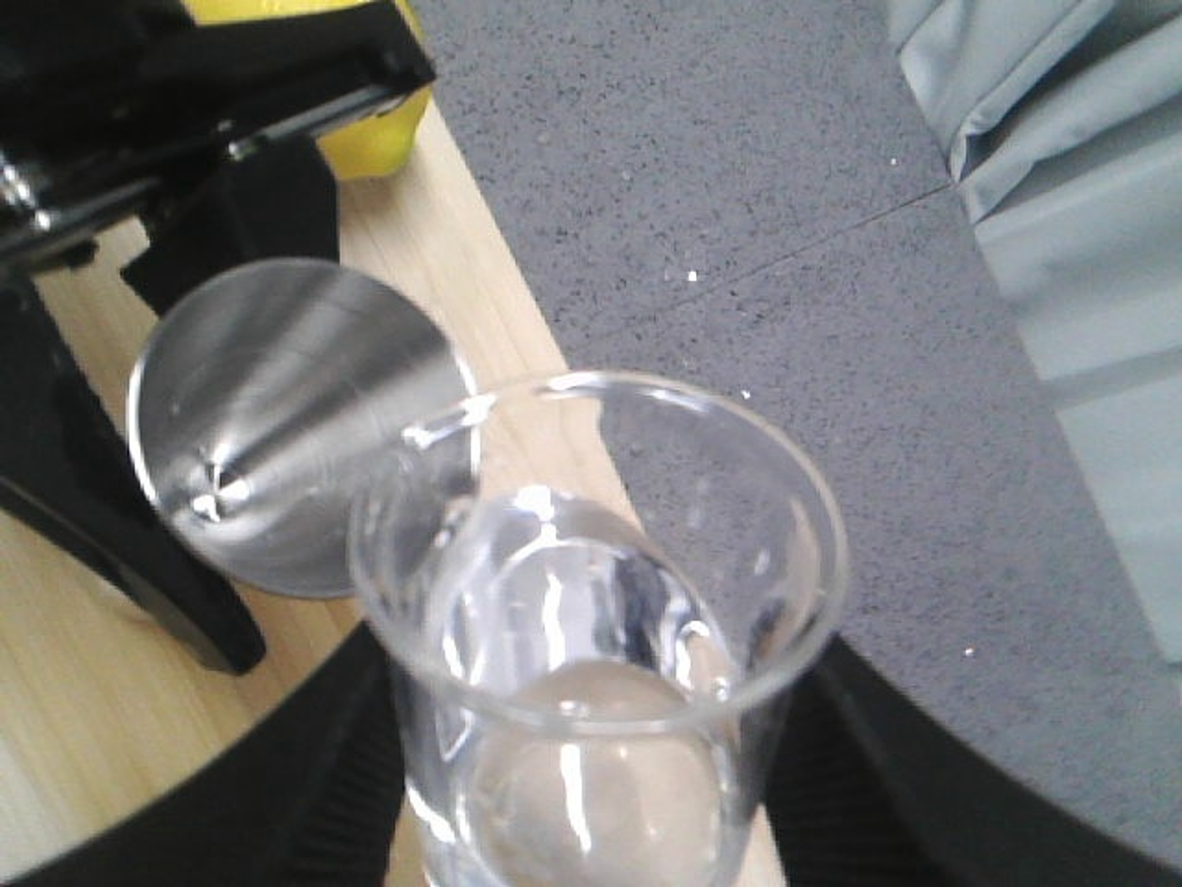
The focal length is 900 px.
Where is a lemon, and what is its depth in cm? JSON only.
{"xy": [366, 148], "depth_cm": 24.9}
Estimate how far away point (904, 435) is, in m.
0.46
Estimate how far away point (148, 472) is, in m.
0.11
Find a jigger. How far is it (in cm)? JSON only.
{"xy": [277, 383], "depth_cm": 13.3}
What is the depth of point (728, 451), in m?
0.11
